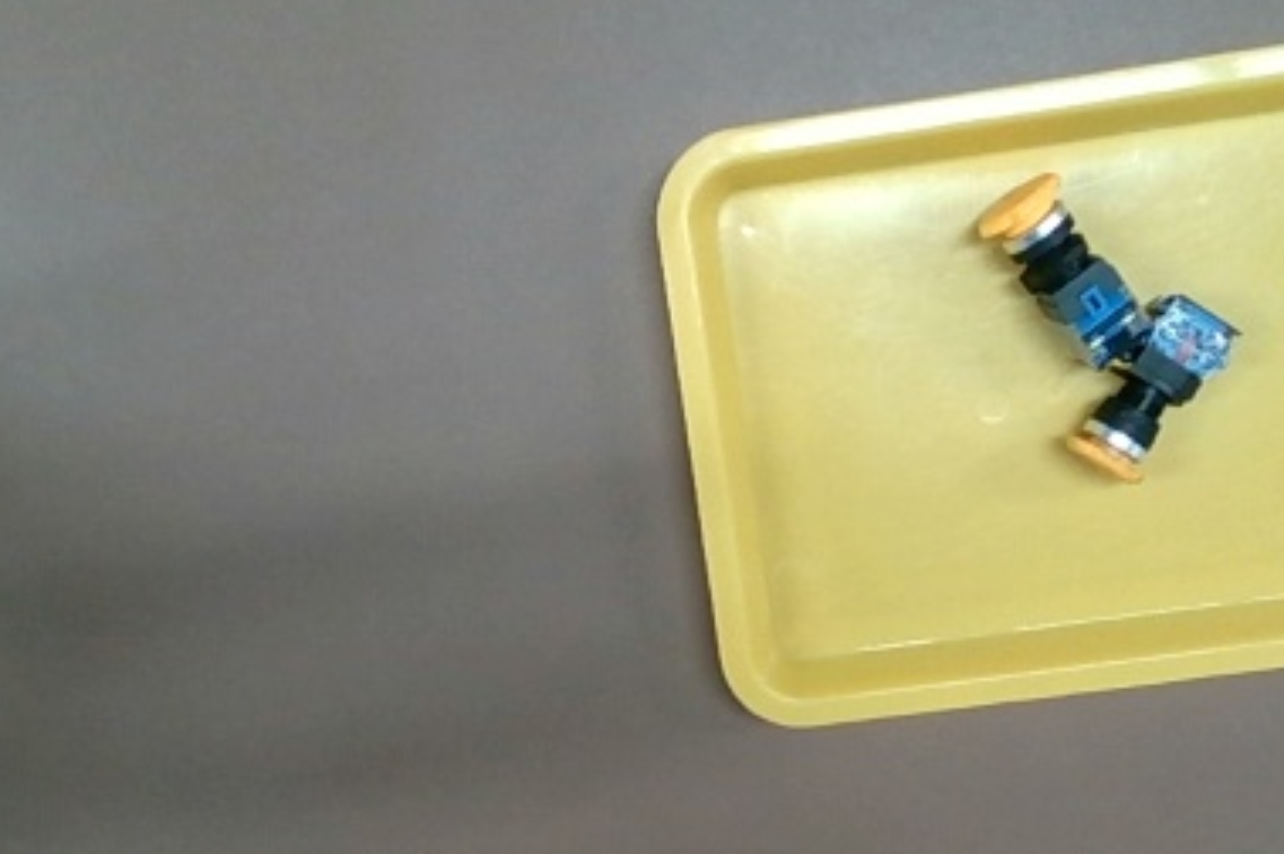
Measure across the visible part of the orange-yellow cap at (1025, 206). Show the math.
Actual size ≈ 3.6 cm
Edges: (981, 236), (1057, 185)
Size in pixels = √((1057 − 981)² + (236 − 185)²) = 92 px
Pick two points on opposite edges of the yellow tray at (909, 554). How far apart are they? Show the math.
Actual size ≈ 26.2 cm
Edges: (1049, 86), (1134, 683)
Size in pixels = √((1134 − 1049)² + (683 − 86)²) = 603 px
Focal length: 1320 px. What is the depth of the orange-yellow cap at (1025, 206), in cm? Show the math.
Distance = focal length × actual size / size in pixels = 1320 × 3.6 / 92 = 51.7 cm
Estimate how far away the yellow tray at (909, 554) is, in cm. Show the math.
Distance = focal length × actual size / size in pixels = 1320 × 26.2 / 603 = 57.4 cm
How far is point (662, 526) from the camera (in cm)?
61.1
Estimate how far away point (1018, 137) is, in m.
0.553
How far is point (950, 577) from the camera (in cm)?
61.2
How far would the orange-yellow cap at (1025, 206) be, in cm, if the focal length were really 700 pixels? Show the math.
Distance = focal length × actual size / size in pixels = 700 × 3.6 / 92 = 27.4 cm
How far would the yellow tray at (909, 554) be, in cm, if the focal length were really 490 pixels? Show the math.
Distance = focal length × actual size / size in pixels = 490 × 26.2 / 603 = 21.3 cm
